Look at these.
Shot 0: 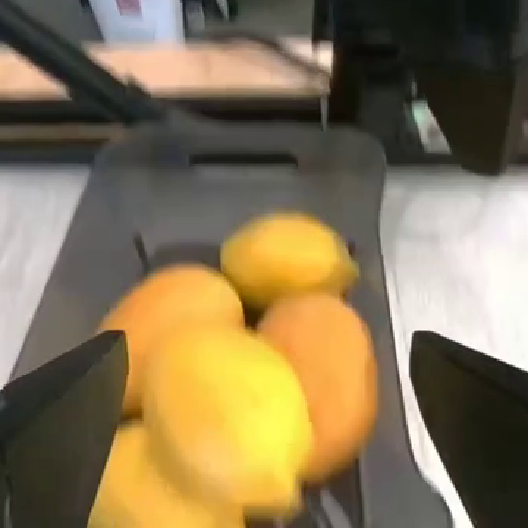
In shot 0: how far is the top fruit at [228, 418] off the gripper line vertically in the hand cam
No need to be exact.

Down: 3 centimeters

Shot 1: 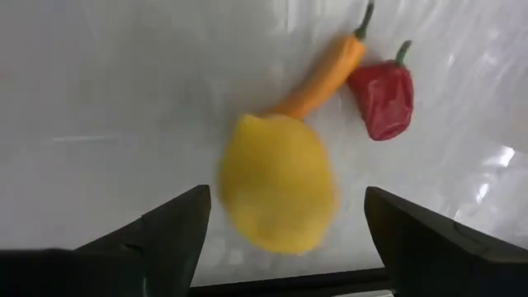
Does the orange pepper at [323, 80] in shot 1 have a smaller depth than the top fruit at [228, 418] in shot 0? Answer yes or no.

Yes

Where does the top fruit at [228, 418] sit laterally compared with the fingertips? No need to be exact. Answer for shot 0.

Left: 1 centimeter

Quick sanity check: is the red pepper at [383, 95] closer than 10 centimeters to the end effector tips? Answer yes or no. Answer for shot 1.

Yes

